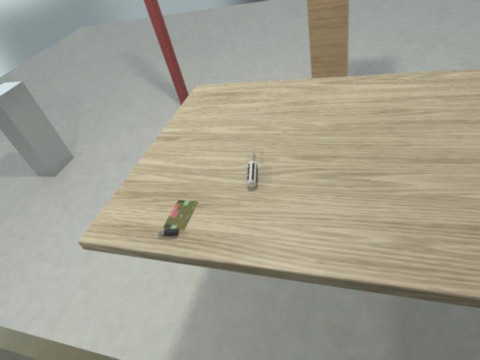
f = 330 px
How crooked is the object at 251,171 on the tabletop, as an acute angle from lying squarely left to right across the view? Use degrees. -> 86
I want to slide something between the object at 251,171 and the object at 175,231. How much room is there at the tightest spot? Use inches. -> 7.2
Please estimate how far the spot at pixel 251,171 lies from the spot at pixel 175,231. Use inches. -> 8.8
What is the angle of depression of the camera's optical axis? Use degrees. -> 41
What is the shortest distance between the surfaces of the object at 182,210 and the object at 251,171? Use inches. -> 4.7
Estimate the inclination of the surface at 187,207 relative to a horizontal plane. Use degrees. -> 0
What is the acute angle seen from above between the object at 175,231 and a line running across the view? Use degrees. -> 8
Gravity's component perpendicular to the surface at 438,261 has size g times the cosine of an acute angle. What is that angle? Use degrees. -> 0
